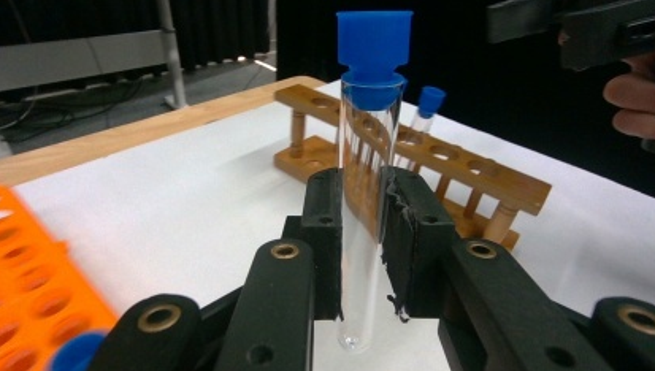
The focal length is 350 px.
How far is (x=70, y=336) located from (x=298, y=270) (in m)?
0.169

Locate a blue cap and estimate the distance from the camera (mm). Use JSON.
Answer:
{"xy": [375, 46], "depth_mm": 64}

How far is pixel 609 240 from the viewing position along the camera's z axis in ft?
1.079

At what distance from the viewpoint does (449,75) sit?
0.996m

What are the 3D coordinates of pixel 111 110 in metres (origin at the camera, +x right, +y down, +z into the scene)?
(-1.089, -0.380, 1.735)

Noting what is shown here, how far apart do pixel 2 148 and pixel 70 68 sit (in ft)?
1.292

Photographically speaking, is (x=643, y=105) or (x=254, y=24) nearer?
(x=643, y=105)

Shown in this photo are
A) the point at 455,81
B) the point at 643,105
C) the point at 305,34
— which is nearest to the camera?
the point at 643,105

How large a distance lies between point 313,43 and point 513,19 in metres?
1.234

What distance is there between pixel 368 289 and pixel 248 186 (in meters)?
0.263

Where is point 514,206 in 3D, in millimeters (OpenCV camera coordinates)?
(125, 14, 227)

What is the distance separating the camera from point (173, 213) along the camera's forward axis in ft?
0.999

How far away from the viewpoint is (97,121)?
163.8 cm

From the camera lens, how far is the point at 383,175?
79 mm

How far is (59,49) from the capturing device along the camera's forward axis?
1.337 metres

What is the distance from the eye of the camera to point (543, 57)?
2.616 feet

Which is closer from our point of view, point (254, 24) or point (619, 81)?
point (619, 81)

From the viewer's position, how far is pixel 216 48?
88.98 inches
